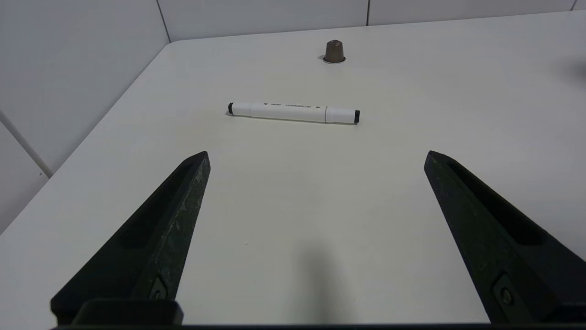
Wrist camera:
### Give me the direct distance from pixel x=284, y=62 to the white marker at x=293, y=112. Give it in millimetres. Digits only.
182

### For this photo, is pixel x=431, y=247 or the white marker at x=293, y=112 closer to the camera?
pixel x=431, y=247

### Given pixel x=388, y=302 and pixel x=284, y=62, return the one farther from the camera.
pixel x=284, y=62

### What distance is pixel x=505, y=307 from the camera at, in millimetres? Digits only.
84

